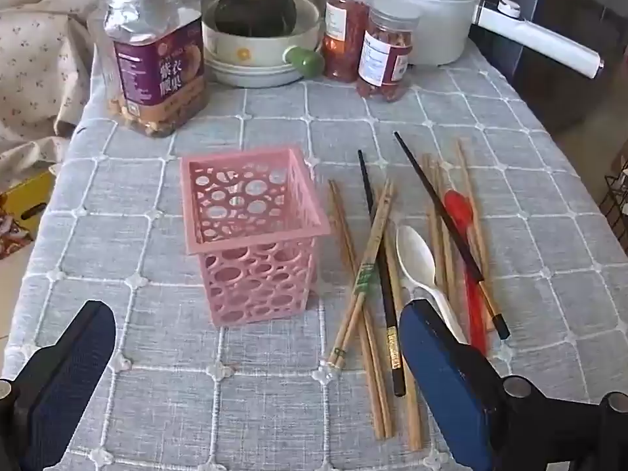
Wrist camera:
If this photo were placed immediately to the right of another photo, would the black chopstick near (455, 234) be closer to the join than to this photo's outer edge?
no
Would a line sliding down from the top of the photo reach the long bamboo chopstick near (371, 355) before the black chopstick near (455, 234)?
no
